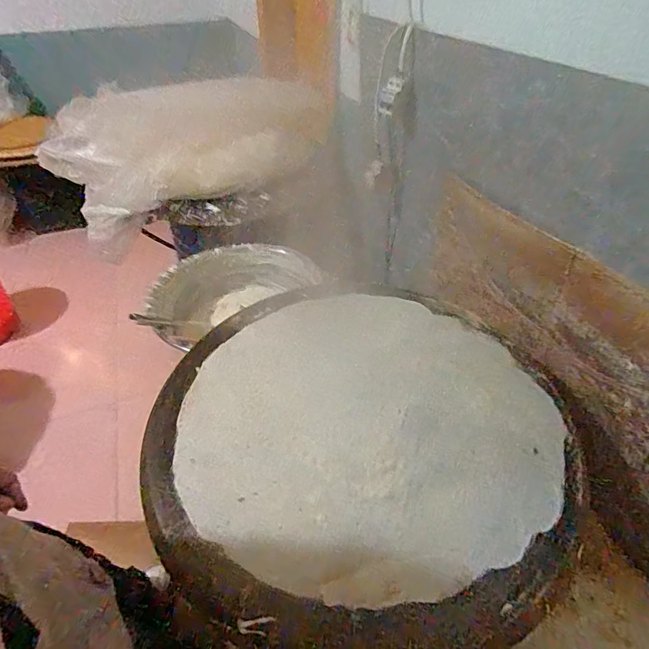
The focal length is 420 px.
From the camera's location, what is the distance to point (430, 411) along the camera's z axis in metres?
0.525

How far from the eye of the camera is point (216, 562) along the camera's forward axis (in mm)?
410

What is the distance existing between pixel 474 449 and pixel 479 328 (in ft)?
0.693

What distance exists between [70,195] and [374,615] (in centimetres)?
236.1

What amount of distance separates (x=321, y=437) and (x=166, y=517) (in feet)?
0.614

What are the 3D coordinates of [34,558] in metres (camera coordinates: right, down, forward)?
(-0.278, 0.225, 0.400)

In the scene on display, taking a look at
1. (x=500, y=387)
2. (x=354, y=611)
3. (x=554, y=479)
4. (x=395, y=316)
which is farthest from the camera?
(x=395, y=316)

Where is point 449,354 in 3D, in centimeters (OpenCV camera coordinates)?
(17.9, 4.3, 59.4)

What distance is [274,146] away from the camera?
1.113m

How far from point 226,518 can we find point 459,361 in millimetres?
361

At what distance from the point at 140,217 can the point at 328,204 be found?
495 mm

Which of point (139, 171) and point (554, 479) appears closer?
point (554, 479)

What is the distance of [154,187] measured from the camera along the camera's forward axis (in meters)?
1.048

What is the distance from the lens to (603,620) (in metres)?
0.606

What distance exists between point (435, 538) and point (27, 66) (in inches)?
99.66

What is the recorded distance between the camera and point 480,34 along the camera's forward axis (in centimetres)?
62.2

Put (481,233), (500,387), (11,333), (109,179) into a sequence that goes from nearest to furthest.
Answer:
(500,387) < (481,233) < (109,179) < (11,333)

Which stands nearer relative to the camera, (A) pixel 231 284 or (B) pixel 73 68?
(A) pixel 231 284

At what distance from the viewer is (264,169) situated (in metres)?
1.096

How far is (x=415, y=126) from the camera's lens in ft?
2.834

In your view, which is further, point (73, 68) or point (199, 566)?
point (73, 68)

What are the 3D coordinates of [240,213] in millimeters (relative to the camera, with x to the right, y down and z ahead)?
(-217, -287, 1071)

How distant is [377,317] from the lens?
66.1 centimetres
